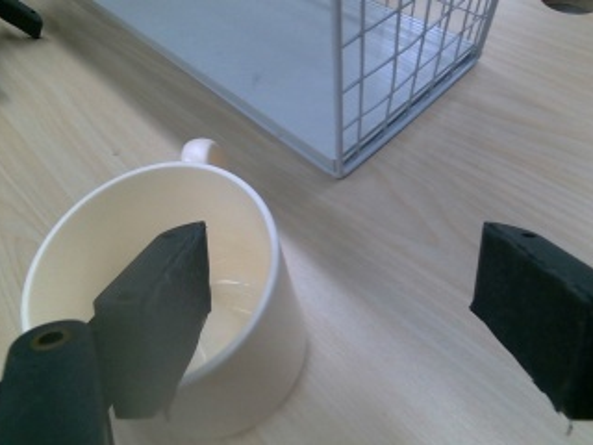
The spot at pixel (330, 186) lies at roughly 9.8 inches from the camera.
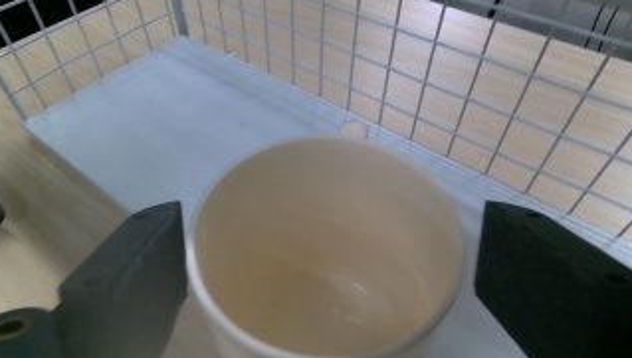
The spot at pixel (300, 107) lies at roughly 12.4 inches from the camera.
